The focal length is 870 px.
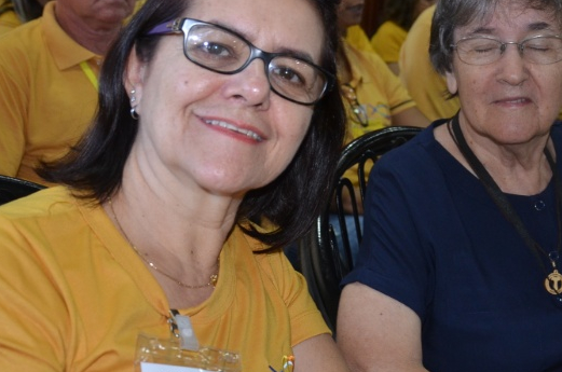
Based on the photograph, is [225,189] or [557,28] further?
[557,28]

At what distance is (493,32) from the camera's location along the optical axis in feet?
5.92

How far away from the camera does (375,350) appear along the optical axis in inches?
60.8

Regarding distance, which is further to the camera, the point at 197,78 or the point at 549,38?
the point at 549,38

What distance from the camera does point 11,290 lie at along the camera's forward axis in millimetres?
1068

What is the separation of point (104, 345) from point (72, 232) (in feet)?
0.55

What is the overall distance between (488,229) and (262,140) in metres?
0.60

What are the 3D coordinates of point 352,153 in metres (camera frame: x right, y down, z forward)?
(0.17, -0.08, 2.06)

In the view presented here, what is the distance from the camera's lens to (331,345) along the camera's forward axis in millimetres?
1446

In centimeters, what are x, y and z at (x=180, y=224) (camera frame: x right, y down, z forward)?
(-15, 6, 131)

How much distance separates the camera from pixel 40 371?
1043mm

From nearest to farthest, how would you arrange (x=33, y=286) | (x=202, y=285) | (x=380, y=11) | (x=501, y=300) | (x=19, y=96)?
(x=33, y=286) → (x=202, y=285) → (x=501, y=300) → (x=19, y=96) → (x=380, y=11)

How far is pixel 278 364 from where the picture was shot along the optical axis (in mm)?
1336

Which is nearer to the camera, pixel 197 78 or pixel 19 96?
pixel 197 78

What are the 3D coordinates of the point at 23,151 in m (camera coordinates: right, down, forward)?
(-0.75, -0.10, 2.60)

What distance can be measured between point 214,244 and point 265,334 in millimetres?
161

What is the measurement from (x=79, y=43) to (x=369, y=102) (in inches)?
45.1

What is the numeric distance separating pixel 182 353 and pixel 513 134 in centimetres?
88

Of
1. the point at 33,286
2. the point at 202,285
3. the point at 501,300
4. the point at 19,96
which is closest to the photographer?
the point at 33,286

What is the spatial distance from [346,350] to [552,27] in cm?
81

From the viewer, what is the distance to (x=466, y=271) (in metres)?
1.62

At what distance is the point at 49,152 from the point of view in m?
2.67

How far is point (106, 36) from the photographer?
2.89 metres
